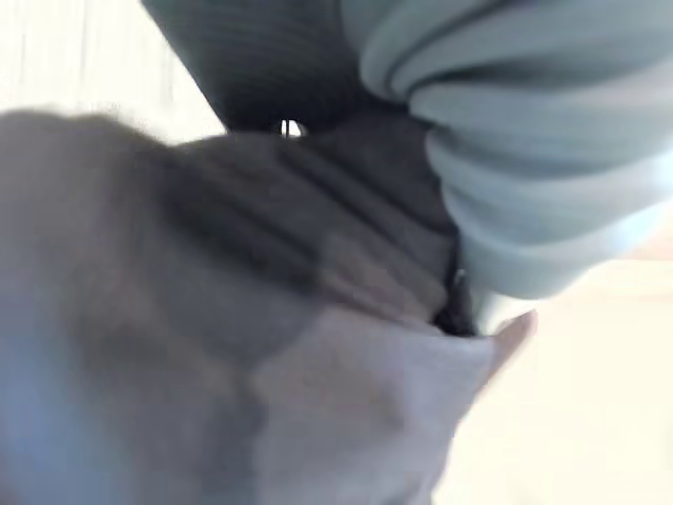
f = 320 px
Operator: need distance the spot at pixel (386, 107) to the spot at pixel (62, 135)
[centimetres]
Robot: 6.7 centimetres.
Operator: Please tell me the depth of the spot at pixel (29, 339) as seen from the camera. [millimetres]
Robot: 60 millimetres.
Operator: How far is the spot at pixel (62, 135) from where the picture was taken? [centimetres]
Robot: 6.2 centimetres.
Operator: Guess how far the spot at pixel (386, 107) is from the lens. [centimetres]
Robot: 7.4 centimetres.
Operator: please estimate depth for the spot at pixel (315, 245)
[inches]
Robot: 2.7 inches.
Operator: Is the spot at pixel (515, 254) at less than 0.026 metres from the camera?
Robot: No.
